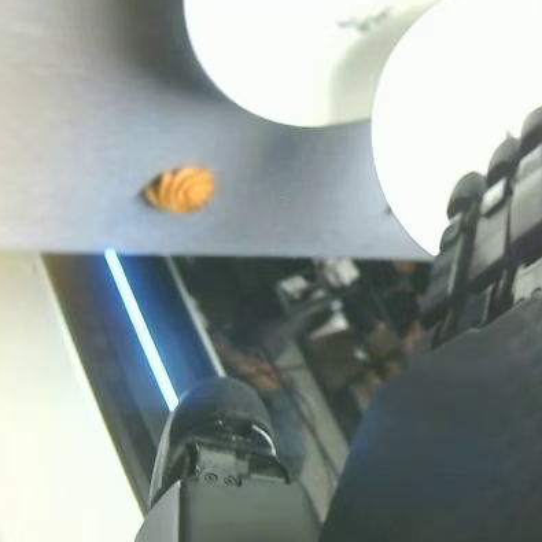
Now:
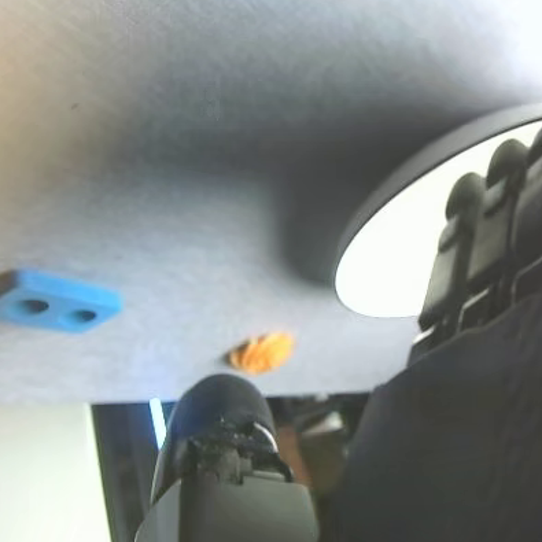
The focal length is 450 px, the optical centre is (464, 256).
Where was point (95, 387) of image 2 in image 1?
[3, 226]
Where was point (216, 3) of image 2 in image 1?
out of view
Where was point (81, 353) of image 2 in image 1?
out of view
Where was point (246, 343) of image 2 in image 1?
[159, 178]
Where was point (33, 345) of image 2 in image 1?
out of view
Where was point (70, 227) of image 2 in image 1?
out of view
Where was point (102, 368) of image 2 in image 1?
out of view
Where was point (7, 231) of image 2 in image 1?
out of view
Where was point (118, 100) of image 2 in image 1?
out of view
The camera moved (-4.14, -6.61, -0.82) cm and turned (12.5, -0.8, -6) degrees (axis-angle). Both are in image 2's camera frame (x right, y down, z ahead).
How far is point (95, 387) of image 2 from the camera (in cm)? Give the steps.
Match in image 1: (3, 226)
Lens distortion: too large to triangulate
Depth by eye ≈ 26.2 cm
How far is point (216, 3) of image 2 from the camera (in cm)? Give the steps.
Match in image 1: out of view, so can't triangulate
Depth by eye ≈ 11.9 cm
